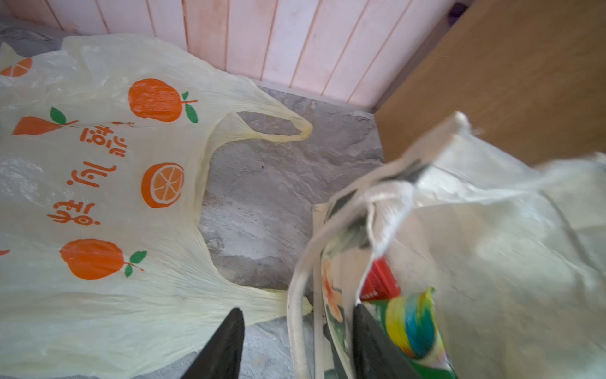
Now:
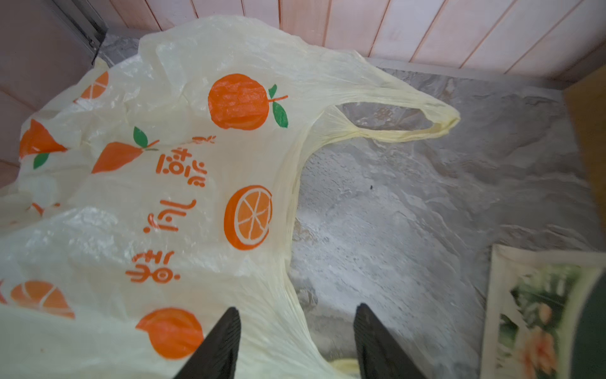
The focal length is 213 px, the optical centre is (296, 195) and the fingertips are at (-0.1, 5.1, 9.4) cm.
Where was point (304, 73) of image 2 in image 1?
[211, 87]
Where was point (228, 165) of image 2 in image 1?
[146, 145]
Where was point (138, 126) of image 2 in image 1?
[56, 107]
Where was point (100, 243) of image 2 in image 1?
[23, 189]
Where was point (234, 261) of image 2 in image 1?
[149, 215]
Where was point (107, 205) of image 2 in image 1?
[32, 158]
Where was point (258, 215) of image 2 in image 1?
[172, 184]
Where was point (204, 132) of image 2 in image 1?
[123, 118]
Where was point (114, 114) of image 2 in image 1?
[31, 94]
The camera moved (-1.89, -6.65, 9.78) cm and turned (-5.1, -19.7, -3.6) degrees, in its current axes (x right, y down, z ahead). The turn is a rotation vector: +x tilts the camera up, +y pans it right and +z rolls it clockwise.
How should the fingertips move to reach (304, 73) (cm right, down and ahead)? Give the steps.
In image 1: (211, 87)
Lens distortion: small, but non-square pixels can throw off triangulation
Depth ≈ 21.8 cm
Right of the camera ≈ 0.8 cm
Down from the camera ≈ -11.7 cm
Offset = (right, down, depth) - fingertips = (0.8, -11.7, 21.8) - (-0.1, 5.1, 9.4) = (0.9, -16.8, 12.4) cm
If I closed now, would that point be between the fingertips? no
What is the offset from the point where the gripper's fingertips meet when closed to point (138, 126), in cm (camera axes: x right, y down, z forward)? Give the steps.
In image 1: (56, 107)
Lens distortion: small
Without the rotation = (56, 107) rotated by (5.1, 19.7, 3.6) degrees = (179, 99)
Disparity in x = 179 - 138 = 41 px
Pixels from centre = 179 - 296 = -117 px
Depth = (focal length * move right - pixels from centre * move ahead) / disparity = (213 * (-1.89) - (-117) * 9.78) / 41 = (-402.57 - (-1144.26)) / 41 = 741.69 / 41 = 18.1 cm
Right of the camera ≈ -13.5 cm
Down from the camera ≈ -5.5 cm
Offset = (right, down, depth) - fingertips = (-13.5, -5.5, 18.1) - (-0.1, 5.1, 9.4) = (-13.4, -10.6, 8.7) cm
If I closed now, would that point be between the fingertips? no
